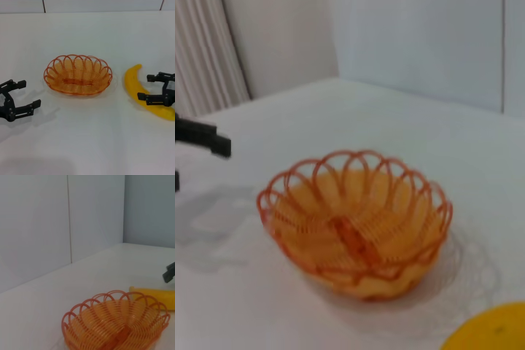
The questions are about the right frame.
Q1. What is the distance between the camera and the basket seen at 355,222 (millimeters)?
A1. Roughly 375 millimeters.

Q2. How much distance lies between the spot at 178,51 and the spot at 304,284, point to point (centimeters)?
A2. Roughly 160.5 centimeters.

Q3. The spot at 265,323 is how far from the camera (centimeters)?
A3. Roughly 29.2 centimeters.

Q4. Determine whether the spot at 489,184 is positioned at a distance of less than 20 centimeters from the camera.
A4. No.

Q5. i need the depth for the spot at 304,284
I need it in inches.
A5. Roughly 12.6 inches.

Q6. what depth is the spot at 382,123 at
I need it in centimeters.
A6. Roughly 60.0 centimeters.

